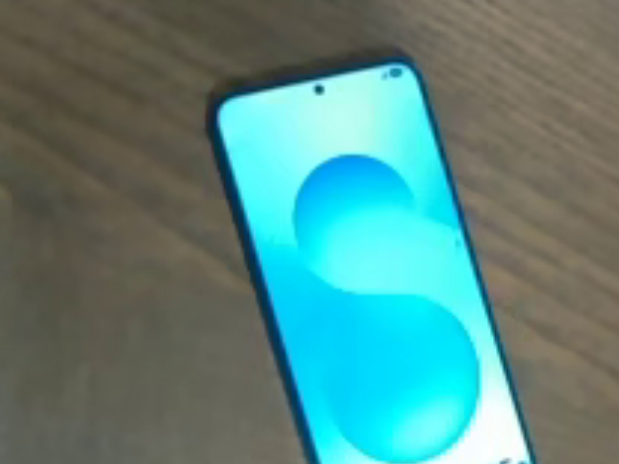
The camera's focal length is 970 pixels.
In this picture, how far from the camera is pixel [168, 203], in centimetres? 30.1
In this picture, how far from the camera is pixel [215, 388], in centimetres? 29.8
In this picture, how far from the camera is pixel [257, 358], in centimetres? 30.4
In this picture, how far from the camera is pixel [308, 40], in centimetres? 32.5
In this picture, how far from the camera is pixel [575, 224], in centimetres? 35.1
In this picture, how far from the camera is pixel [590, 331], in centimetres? 34.8
